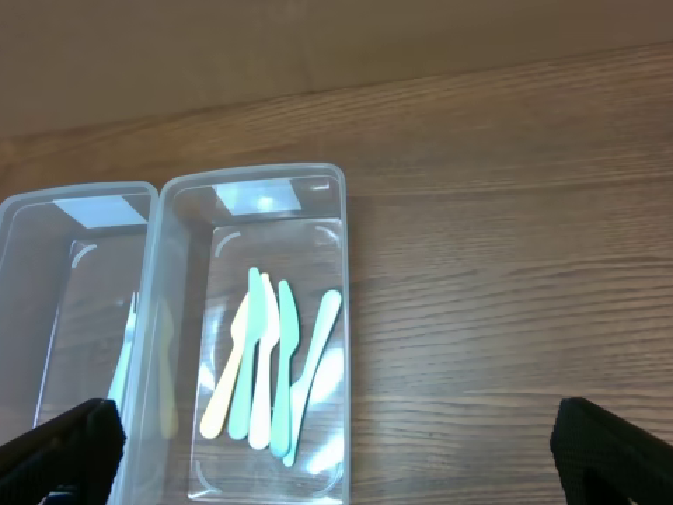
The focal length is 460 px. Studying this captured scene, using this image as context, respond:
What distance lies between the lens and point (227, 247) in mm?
527

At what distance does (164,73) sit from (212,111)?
3.09 inches

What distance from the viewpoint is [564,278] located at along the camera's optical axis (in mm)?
451

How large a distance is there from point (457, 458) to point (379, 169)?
0.31 m

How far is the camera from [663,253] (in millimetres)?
444

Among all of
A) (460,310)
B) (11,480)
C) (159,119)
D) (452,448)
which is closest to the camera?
(11,480)

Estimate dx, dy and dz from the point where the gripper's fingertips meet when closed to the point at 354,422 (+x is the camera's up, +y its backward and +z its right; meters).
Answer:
(-0.129, -0.342, 0.018)

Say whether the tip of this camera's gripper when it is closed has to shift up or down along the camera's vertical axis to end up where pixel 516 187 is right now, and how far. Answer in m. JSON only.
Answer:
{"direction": "up", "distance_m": 0.105}

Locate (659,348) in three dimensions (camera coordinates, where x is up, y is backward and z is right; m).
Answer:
(-0.088, -0.415, 0.295)

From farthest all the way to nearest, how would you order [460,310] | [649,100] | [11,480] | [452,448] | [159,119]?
[159,119], [649,100], [460,310], [452,448], [11,480]

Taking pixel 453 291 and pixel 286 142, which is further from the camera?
pixel 286 142

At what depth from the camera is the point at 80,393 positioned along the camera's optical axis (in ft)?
1.62

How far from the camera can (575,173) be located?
1.602 feet

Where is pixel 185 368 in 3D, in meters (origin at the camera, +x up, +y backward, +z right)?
(-0.124, -0.484, -0.161)

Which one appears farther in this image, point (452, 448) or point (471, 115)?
point (471, 115)

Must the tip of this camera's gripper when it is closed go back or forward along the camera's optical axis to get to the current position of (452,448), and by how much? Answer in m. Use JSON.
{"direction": "forward", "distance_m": 0.320}

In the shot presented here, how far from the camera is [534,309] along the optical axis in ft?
1.46

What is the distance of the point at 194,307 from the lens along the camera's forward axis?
507 millimetres

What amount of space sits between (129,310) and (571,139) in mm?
534

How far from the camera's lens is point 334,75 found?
56.0cm

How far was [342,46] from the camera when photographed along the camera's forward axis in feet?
1.70

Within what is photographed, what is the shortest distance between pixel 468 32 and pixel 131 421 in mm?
517

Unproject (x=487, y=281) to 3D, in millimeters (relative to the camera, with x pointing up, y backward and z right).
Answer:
(-29, -463, 153)

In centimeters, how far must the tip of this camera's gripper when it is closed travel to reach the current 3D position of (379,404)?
36.4

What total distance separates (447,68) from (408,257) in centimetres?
24.9

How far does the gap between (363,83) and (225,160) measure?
201mm

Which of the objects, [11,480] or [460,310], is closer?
[11,480]
